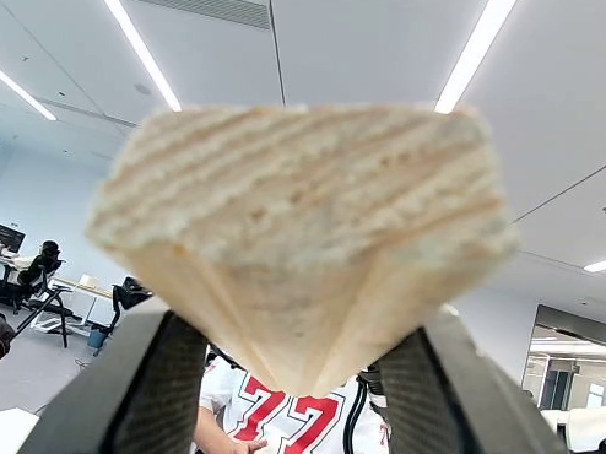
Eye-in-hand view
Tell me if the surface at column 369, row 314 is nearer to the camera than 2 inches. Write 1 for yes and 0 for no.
0
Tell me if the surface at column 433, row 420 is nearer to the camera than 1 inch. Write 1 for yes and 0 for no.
0
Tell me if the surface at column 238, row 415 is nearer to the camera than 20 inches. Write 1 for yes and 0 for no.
0
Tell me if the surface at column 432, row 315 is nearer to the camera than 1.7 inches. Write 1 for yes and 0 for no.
0
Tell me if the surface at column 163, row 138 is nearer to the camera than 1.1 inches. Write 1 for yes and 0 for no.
0
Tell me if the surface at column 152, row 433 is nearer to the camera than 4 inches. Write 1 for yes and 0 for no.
1
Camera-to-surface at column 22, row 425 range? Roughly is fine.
21 inches
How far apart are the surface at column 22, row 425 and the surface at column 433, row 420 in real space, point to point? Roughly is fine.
28 inches
